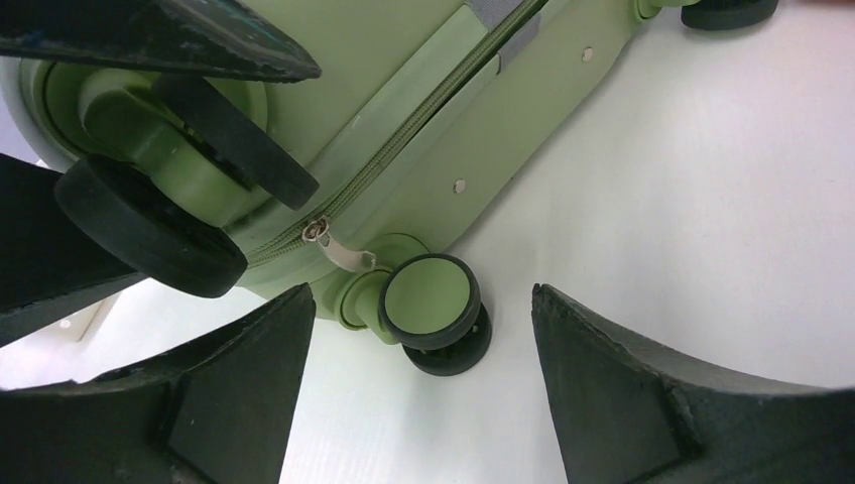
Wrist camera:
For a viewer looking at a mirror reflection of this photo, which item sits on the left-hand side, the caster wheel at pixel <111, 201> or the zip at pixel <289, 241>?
The zip.
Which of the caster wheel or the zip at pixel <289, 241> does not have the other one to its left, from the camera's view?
The caster wheel.
